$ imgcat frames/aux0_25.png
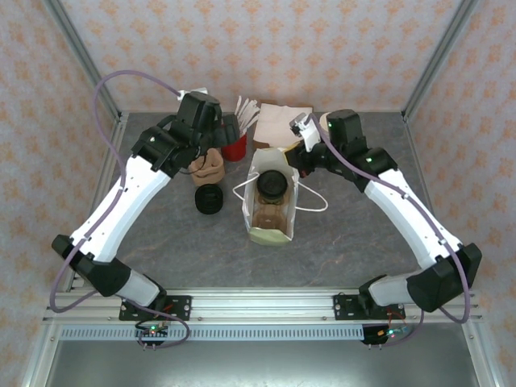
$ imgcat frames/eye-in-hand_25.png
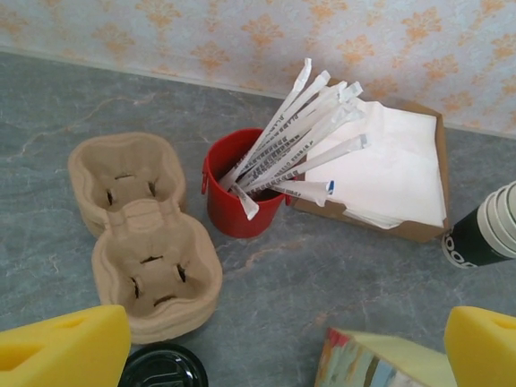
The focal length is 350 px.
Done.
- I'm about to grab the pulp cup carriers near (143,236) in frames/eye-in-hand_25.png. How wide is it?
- 9.5 cm
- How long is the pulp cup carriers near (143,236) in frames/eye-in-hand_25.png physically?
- 22.1 cm
